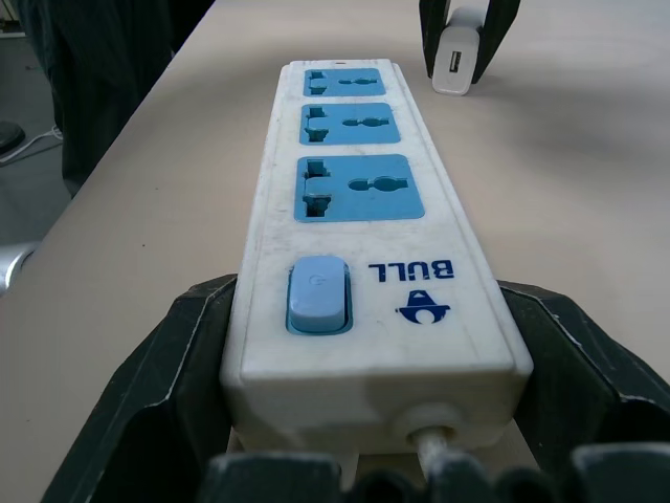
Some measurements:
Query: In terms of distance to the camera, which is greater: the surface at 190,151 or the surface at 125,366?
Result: surface at 190,151
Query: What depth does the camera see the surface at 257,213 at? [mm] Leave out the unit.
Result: 101
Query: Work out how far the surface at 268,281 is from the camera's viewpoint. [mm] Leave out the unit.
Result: 82
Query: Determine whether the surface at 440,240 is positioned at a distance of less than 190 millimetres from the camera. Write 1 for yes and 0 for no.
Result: 1
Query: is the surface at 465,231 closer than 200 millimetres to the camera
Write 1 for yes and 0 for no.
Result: 1
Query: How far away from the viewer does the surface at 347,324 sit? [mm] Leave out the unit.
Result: 73
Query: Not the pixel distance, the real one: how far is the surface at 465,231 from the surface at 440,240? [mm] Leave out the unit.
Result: 8
